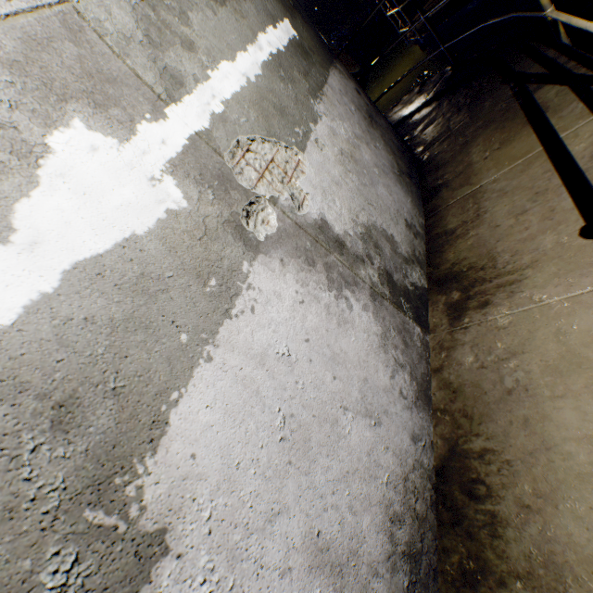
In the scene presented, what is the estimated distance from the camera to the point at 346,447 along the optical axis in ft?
3.84

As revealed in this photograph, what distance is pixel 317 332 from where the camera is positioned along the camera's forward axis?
130cm

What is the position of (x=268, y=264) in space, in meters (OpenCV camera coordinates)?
(-0.12, -0.14, 1.25)

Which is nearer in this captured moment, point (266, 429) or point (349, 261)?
point (266, 429)

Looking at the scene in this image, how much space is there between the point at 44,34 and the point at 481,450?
7.36ft

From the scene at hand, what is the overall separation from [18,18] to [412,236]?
231 cm

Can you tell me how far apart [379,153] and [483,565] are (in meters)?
2.73

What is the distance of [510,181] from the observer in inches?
83.2

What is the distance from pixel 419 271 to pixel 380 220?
48 centimetres

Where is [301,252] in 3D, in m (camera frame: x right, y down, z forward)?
(0.02, -0.21, 1.42)

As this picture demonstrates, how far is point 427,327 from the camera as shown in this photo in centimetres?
196

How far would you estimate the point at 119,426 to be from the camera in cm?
73

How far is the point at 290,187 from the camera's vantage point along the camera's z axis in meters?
1.55

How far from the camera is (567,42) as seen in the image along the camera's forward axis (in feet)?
8.21

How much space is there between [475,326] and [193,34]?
211 centimetres

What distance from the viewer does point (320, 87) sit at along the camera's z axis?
229cm

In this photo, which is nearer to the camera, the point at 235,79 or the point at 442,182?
the point at 235,79

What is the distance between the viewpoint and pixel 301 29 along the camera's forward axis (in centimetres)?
255

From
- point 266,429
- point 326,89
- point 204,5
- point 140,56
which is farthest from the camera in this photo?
point 326,89

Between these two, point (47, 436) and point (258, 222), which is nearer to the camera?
point (47, 436)

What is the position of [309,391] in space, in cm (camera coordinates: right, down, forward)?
(5, 37, 116)

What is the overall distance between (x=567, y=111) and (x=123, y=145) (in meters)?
2.78

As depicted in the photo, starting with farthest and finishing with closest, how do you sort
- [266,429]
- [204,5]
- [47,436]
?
[204,5] → [266,429] → [47,436]
